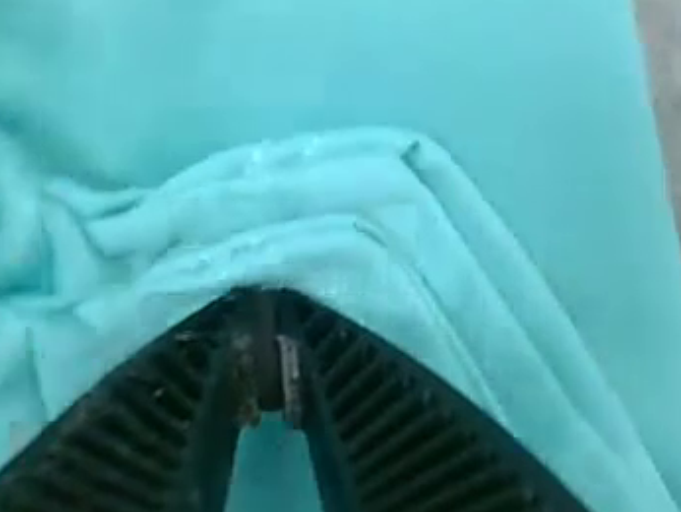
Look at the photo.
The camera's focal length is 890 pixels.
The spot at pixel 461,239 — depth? Approx. 13.1 cm.
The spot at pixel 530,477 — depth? Approx. 9.4 cm.
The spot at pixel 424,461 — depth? Approx. 9.7 cm.
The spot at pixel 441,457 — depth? Approx. 9.8 cm.
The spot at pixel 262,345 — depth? Approx. 12.1 cm.
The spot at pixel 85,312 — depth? Approx. 12.6 cm.
